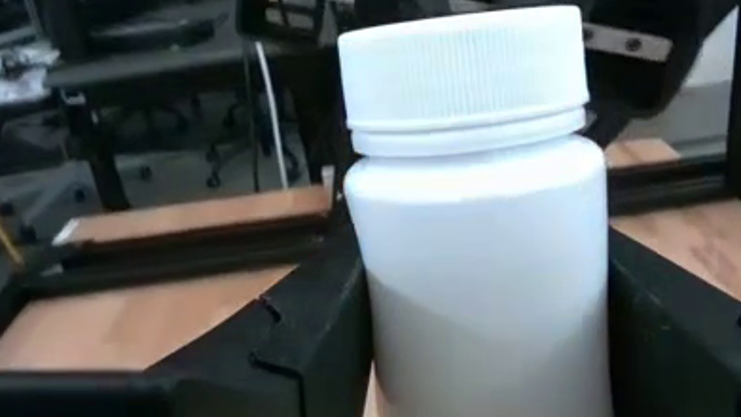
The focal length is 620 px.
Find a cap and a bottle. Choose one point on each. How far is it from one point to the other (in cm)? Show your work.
Cap: pixel (469, 71), depth ≈ 7.8 cm
Bottle: pixel (478, 177), depth ≈ 7.9 cm
Difference across the image ≈ 1.4 cm
Depth difference = 7.9 − 7.8 = 0.1 cm
Distance = √(difference across the image² + depth difference²) = √(1.4² + 0.1²) = 1.4 cm
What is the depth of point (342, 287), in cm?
8.0
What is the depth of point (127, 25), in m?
1.003
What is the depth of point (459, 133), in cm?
7.9
